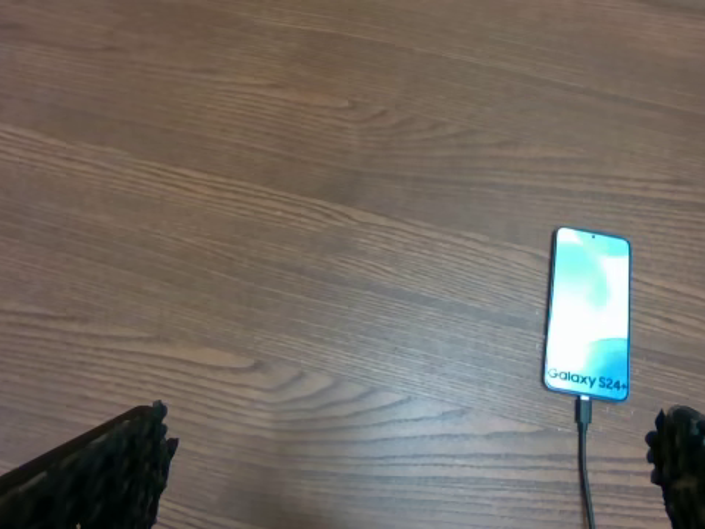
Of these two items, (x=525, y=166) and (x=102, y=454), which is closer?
(x=102, y=454)

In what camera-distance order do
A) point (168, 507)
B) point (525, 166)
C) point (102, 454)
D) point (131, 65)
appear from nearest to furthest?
point (102, 454)
point (168, 507)
point (525, 166)
point (131, 65)

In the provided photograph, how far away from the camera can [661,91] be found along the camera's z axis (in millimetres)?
515

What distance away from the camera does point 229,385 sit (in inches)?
16.30

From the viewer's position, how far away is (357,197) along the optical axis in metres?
0.471

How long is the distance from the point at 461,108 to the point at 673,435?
1.557 ft

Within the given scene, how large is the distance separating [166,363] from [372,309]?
18.2cm

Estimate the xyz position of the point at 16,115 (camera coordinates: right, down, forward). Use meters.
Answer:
(-0.336, -0.150, 0.508)

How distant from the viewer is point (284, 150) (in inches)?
19.32

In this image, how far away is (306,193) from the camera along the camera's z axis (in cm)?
47.4

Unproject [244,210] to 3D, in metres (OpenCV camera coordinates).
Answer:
(-0.102, -0.051, 0.469)

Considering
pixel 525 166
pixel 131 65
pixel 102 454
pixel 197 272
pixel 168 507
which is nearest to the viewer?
pixel 102 454

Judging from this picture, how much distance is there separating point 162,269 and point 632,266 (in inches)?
17.55

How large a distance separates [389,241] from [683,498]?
38.1 cm

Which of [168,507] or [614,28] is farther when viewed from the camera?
[614,28]

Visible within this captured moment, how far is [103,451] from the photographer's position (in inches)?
3.10

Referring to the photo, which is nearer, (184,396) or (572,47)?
(184,396)

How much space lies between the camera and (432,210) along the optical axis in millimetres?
465

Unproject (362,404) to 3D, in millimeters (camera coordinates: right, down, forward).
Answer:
(9, 119, 406)

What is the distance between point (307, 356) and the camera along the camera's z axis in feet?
1.379

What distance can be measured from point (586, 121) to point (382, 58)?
0.237m

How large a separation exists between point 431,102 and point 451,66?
0.056m

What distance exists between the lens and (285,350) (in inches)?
16.65
